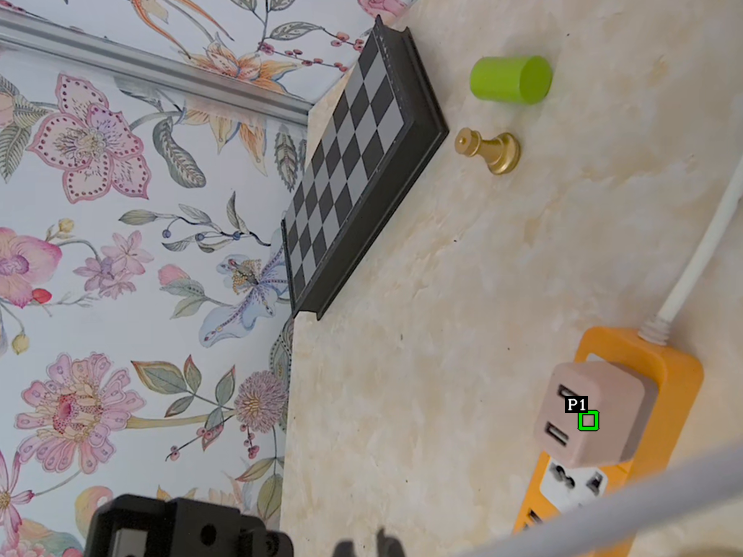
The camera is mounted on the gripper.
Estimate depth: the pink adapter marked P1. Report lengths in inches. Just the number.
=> 8.2
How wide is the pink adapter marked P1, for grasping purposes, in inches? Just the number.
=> 2.0
